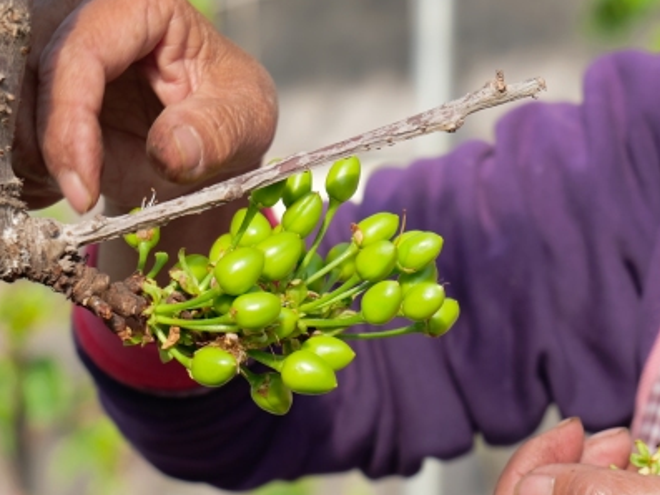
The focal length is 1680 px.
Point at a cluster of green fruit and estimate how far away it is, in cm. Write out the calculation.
Location: (291, 293)
Opposite edges: (128, 343), (434, 259)
Size in the image = √((434 − 128)² + (343 − 259)²) = 317 px
Actual size ≈ 9.7 cm
Distance = focal length × actual size ÷ size in the image = 1680 × 9.7 ÷ 317 = 51.4 cm
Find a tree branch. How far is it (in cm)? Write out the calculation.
Location: (305, 161)
Opposite edges: (65, 245), (541, 82)
Size in the image = √((541 − 65)² + (245 − 82)²) = 503 px
Actual size ≈ 14.7 cm
Distance = focal length × actual size ÷ size in the image = 1680 × 14.7 ÷ 503 = 49.1 cm
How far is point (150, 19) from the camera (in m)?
0.579
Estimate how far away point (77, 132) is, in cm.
54.2
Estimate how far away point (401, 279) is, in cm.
52.8
